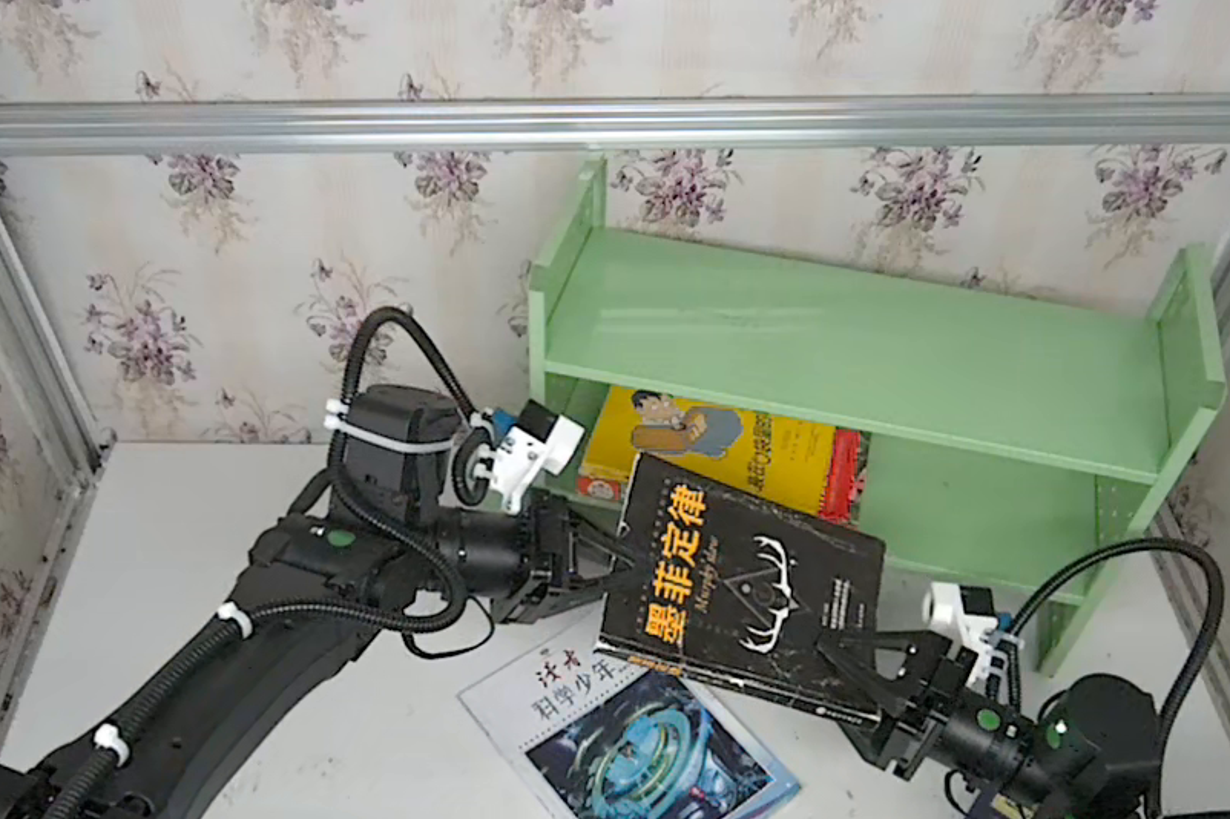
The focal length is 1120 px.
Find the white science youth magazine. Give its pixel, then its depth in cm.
(657, 781), 96.9 cm
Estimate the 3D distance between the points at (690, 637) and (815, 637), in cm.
9.9
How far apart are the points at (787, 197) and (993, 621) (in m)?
0.488
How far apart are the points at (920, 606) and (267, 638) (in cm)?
52.2
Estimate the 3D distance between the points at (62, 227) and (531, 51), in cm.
50.3
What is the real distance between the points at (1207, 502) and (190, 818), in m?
1.112
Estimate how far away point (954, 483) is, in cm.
104.3
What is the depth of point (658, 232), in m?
1.113
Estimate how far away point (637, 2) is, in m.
0.957
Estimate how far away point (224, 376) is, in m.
1.201
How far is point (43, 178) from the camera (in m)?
1.071
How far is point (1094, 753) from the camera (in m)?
0.683
